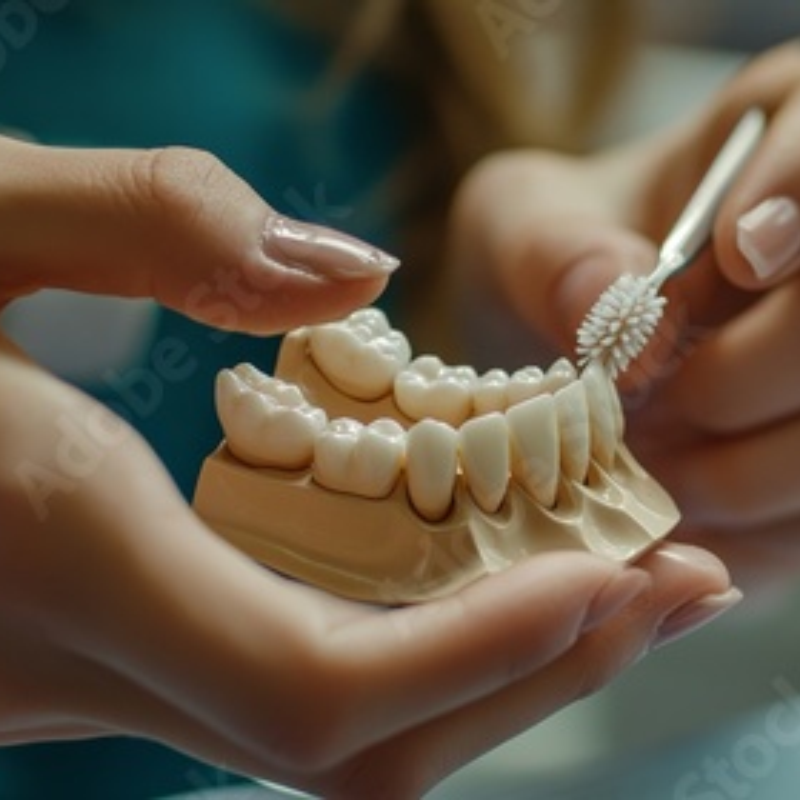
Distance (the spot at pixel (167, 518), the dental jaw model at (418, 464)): 0.042 m
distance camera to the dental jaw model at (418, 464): 0.315 m
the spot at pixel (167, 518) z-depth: 0.282 m
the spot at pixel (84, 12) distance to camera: 0.443 m
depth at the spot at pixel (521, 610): 0.288 m
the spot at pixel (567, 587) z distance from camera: 0.290 m
